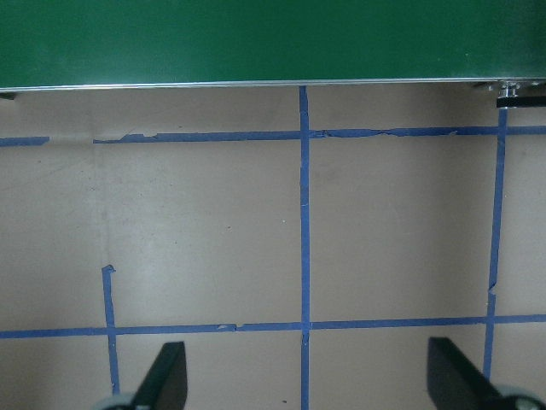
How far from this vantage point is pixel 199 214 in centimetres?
48.1

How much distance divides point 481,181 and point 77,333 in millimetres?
539

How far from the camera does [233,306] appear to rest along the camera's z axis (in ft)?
1.635

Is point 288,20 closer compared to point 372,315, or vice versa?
point 288,20

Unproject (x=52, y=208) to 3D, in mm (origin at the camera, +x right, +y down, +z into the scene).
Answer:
(-271, 5, 476)

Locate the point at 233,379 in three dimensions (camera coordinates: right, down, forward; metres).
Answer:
(-0.056, 0.227, 0.512)

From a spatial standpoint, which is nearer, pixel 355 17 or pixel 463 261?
pixel 355 17

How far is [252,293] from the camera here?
49.7 centimetres

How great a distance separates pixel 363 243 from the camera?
0.491 m

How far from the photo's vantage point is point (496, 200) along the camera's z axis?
1.600 feet

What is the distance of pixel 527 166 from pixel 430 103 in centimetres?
14.5

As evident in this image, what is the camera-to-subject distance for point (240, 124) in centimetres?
46.7

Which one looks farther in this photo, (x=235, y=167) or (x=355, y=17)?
(x=235, y=167)

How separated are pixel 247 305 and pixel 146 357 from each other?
0.148 metres

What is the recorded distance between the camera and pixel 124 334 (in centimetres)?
50.1

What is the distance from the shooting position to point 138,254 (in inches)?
19.15

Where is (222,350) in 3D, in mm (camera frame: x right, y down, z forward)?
(-70, 187, 506)

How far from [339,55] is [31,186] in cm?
38.6

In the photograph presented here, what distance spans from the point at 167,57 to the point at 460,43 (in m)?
0.289

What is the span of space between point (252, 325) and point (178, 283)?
0.108 meters

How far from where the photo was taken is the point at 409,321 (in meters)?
0.507
